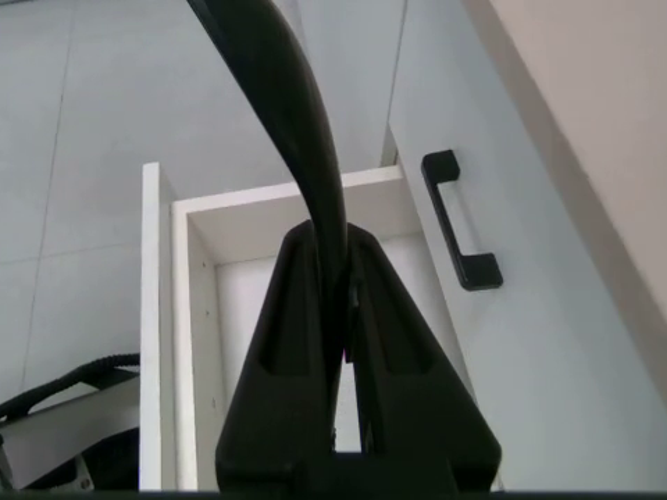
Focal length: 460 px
(1) Of the spot at pixel (x=54, y=24) and the spot at pixel (x=121, y=156), which has the smaller depth?
Solution: spot at pixel (x=121, y=156)
(2) In the actual world, the spot at pixel (x=66, y=204) is how far from the spot at pixel (x=228, y=336) (cm)? Round it. Leave out the unit.
Solution: 88
(3) i need the depth for the spot at pixel (x=56, y=124)
I need it in cm. Round it. Leave out the unit.
Solution: 131
(4) How far is the spot at pixel (x=74, y=259) from where the picture was taken (cm)? Round it. Leave out the unit.
Solution: 109
